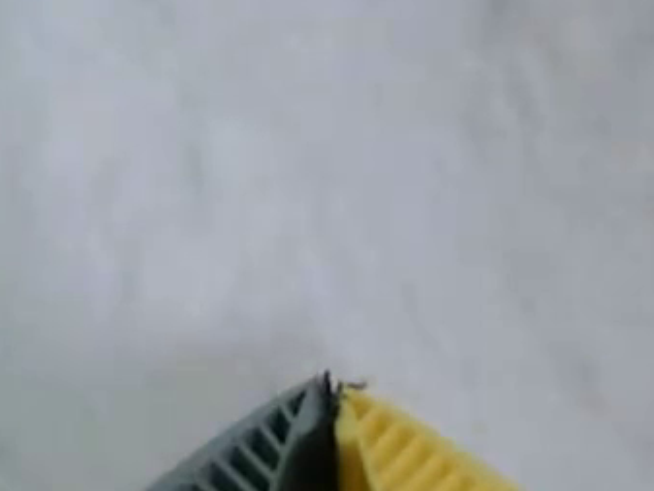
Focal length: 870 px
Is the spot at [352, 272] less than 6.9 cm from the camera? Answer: No
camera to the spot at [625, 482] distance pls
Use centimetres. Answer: Around 13.1 cm
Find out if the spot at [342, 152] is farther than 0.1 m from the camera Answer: Yes
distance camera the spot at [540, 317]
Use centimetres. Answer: Around 13.7 cm
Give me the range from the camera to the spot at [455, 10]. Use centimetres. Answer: Around 14.7 cm
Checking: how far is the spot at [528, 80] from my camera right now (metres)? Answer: Around 0.144 m
